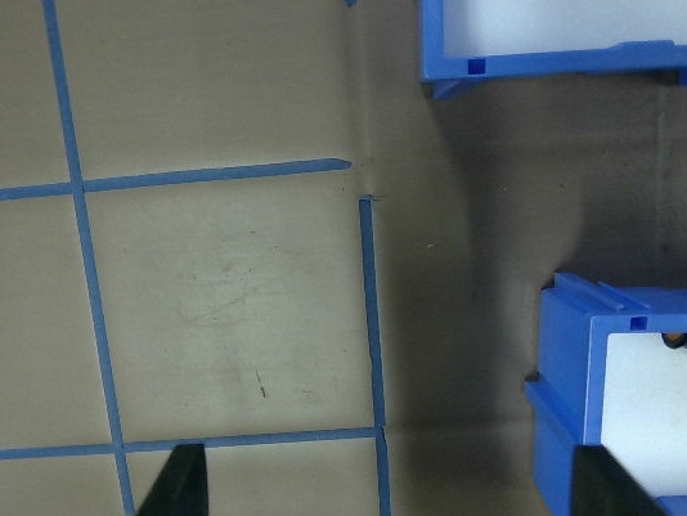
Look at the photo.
Find the depth of the surface at [54, 435].
53.5 cm.
Which object has the greater depth, the surface at [192, 480] or the surface at [574, 192]?
The surface at [574, 192].
Distance from the surface at [19, 18] to the surface at [149, 79]?
11.4 cm.
the depth at the surface at [149, 79]?
47.9 cm.
